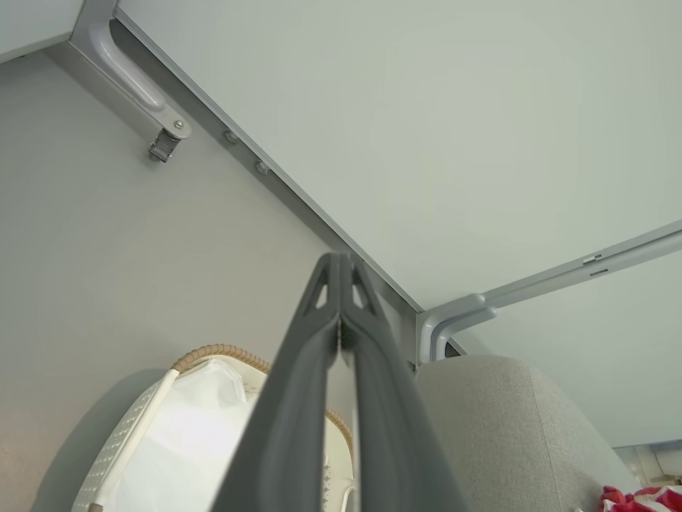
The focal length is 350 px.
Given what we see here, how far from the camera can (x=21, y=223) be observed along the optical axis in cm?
40.1

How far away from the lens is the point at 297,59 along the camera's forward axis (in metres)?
0.553

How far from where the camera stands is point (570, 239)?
713mm

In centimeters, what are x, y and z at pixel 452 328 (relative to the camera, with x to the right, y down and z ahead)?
(30.5, 19.7, 95.7)

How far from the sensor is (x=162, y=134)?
1.787 feet

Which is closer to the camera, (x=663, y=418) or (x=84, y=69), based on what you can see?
(x=84, y=69)

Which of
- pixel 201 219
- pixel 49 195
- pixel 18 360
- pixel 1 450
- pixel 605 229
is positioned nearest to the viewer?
pixel 1 450

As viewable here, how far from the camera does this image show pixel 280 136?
654mm

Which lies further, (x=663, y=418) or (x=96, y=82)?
(x=663, y=418)

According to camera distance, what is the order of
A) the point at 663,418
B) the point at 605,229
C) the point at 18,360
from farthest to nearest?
the point at 663,418 → the point at 605,229 → the point at 18,360

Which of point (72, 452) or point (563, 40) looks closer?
point (72, 452)

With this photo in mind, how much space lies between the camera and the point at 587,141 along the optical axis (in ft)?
1.874

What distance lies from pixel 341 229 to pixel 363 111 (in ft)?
0.901

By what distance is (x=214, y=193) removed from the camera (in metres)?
0.650

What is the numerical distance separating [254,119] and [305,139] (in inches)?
4.04

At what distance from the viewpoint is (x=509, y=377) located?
0.609 meters

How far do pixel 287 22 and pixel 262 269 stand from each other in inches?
16.65

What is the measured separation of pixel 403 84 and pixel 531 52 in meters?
0.187

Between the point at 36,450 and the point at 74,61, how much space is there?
1.857ft

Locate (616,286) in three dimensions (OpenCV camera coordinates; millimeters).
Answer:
(615, 69, 777)

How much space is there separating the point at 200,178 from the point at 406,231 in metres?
0.435

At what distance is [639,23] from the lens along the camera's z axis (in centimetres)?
44.5

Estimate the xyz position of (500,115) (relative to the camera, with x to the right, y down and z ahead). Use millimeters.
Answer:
(263, -231, 565)
